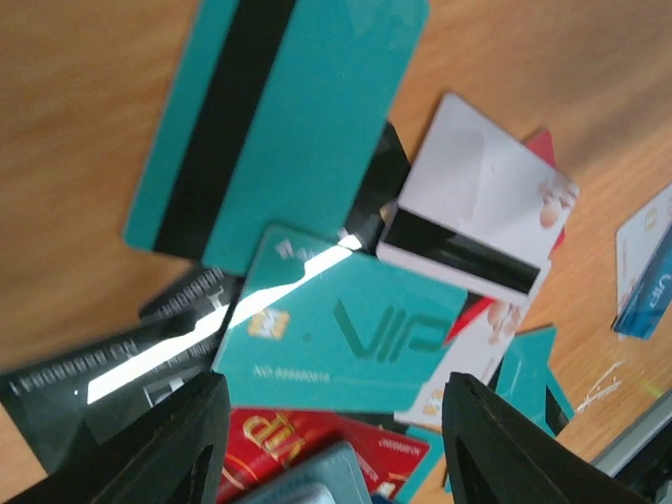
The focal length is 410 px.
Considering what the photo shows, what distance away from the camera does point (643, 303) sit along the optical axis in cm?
23.7

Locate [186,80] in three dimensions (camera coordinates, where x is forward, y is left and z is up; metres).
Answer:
(0.089, 0.032, 0.037)

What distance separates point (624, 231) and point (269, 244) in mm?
182

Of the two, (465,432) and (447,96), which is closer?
(465,432)

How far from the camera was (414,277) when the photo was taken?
0.137 meters

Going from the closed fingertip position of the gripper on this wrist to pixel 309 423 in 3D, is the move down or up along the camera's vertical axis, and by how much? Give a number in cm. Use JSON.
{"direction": "down", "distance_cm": 2.5}

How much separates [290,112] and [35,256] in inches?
2.58

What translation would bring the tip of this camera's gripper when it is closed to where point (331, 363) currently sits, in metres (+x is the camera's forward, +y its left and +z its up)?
(0.036, 0.001, -0.003)

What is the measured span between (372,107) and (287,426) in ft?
0.335

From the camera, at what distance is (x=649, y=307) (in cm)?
24.2

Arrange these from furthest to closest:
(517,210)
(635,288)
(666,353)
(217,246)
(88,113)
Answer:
(666,353), (635,288), (517,210), (217,246), (88,113)

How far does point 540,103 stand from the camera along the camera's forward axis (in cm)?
14.1

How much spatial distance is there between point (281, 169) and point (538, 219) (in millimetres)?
109

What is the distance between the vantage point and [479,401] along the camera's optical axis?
0.253 feet

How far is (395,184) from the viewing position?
12.4 cm

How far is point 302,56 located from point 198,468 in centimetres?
9.5

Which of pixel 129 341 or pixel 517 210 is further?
pixel 517 210

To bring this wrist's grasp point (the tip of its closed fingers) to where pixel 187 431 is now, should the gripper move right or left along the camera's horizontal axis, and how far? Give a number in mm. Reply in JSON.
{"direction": "left", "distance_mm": 28}

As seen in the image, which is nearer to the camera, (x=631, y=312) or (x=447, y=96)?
(x=447, y=96)

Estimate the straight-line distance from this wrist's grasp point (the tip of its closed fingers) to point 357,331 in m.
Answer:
0.039

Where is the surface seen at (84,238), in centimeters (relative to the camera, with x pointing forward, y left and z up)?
(9.0, 5.5, 0.2)

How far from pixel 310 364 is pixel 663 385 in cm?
31.5

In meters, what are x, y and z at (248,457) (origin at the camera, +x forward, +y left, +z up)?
(0.131, 0.027, -0.067)

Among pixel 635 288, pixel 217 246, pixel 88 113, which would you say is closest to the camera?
pixel 88 113

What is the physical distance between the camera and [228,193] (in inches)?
3.97

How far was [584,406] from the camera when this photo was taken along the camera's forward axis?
0.821 feet

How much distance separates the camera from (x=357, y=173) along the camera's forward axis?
0.116 meters
